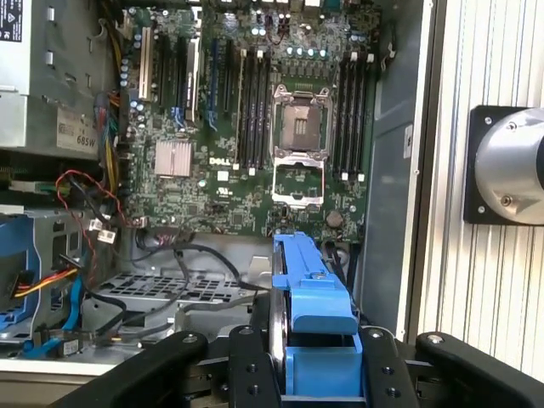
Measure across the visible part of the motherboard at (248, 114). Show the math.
True size ~ 31.9 cm
Opposite edges: (121, 106), (372, 123)
Size in pixels = sqrt((372 - 121)**2 + (123 - 106)**2) = 252 px
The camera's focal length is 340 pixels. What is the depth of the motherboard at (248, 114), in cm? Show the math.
Distance from the camera = focal length * true size / size in pixels = 340 * 31.9 / 252 = 43.0 cm
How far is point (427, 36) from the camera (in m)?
0.28
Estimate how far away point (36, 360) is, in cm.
28.6
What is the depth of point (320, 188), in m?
0.44
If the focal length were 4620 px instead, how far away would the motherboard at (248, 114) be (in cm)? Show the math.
Distance from the camera = focal length * true size / size in pixels = 4620 * 31.9 / 252 = 584.8 cm
